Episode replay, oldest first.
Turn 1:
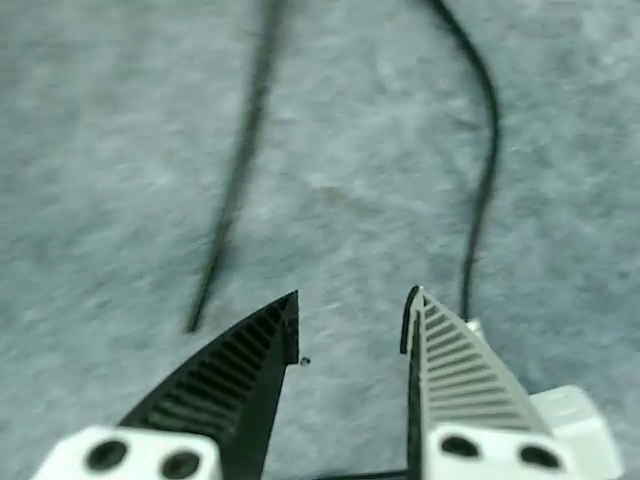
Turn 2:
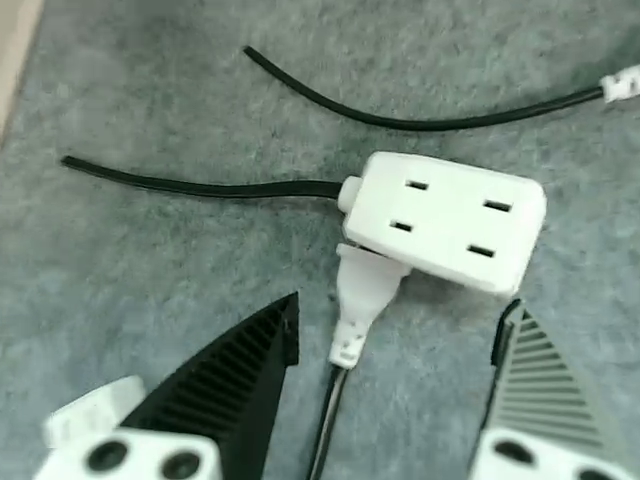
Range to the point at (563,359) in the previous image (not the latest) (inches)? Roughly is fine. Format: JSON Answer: {"value_in": 6}
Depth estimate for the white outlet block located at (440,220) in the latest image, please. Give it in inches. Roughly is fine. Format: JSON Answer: {"value_in": 4}
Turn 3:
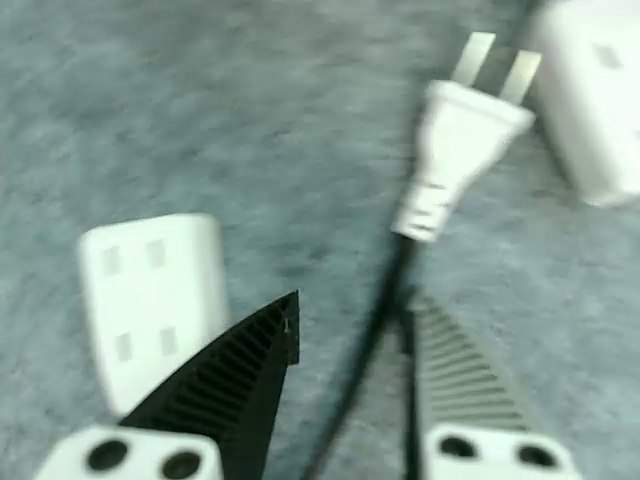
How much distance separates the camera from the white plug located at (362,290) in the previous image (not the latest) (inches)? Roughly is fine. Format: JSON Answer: {"value_in": 5}
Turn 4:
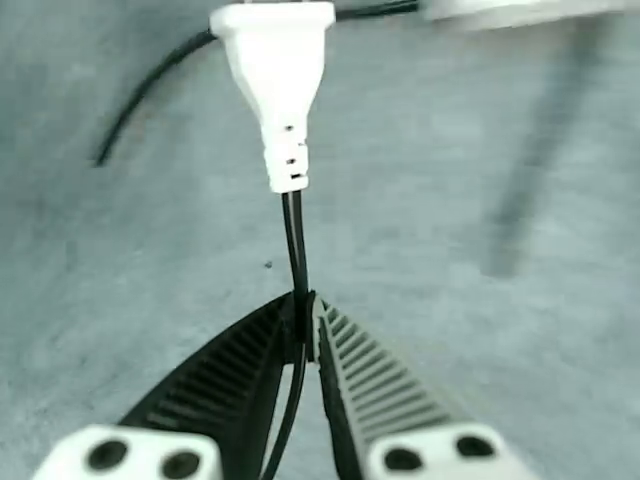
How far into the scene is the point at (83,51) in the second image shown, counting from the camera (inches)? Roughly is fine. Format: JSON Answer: {"value_in": 7}
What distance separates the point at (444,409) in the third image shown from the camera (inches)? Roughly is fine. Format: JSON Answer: {"value_in": 3}
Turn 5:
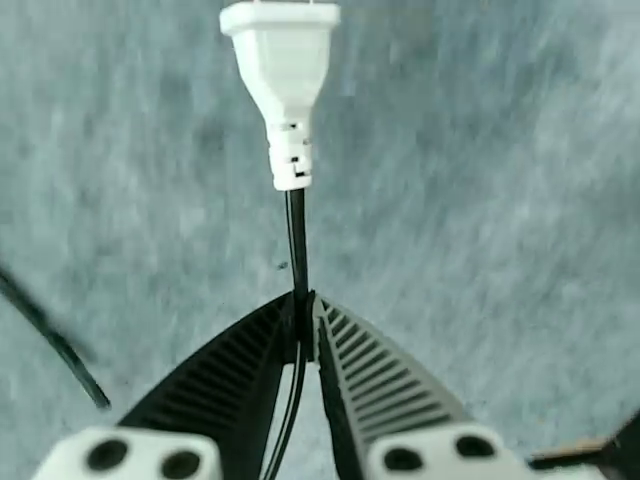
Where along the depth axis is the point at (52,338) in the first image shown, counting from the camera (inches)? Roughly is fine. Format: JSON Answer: {"value_in": 7}
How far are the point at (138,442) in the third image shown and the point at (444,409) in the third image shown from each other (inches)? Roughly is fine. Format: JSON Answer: {"value_in": 2}
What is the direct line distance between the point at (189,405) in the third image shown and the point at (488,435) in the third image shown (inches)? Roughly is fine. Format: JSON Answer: {"value_in": 2}
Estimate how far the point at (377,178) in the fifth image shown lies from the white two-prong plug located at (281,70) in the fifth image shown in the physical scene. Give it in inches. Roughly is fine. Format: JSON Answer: {"value_in": 2}
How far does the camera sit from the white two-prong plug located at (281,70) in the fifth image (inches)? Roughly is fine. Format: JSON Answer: {"value_in": 4}
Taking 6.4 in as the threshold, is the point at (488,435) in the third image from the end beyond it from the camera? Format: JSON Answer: {"value": false}
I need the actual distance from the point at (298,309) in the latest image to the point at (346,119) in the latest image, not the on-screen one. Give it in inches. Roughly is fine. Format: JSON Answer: {"value_in": 2}
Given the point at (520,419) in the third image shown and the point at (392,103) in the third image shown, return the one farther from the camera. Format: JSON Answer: {"value": "point at (392,103) in the third image shown"}
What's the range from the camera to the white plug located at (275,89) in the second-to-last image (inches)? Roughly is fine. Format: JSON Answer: {"value_in": 4}
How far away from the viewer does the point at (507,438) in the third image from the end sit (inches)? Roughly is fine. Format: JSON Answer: {"value_in": 3}
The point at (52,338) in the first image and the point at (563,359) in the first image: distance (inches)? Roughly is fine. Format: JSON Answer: {"value_in": 7}
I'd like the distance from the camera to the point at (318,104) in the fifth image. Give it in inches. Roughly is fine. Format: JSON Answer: {"value_in": 5}
